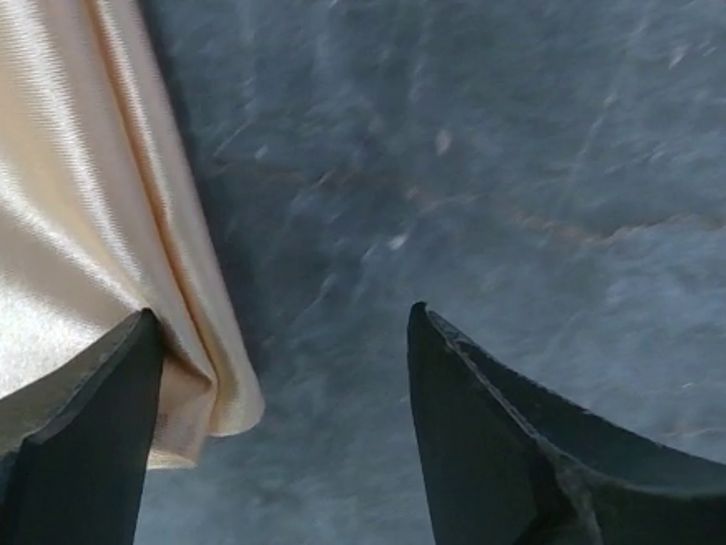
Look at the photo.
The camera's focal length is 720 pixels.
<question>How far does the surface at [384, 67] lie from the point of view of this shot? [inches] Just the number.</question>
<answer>5.9</answer>
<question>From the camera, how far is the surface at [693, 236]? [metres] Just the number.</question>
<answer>0.184</answer>
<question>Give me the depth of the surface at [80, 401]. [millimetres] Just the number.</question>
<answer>94</answer>
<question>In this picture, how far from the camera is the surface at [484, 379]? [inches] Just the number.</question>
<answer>4.2</answer>
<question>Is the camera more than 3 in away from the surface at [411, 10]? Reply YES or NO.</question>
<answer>YES</answer>
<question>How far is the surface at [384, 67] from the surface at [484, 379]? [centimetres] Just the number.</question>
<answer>7.3</answer>
